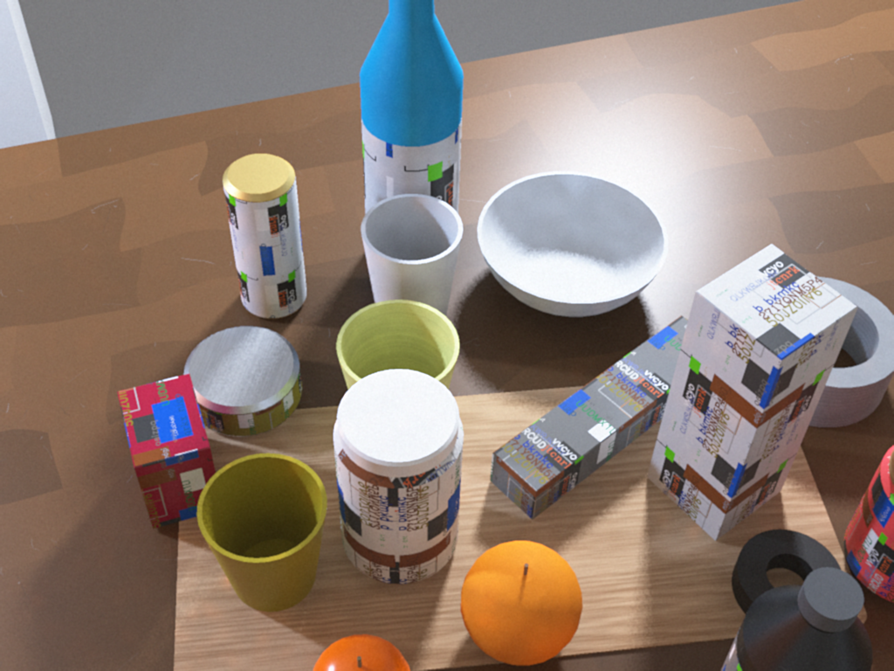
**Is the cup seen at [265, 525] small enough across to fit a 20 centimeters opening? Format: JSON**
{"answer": true}

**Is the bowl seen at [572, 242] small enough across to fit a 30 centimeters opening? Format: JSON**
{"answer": true}

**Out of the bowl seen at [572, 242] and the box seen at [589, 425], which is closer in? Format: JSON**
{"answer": "box"}

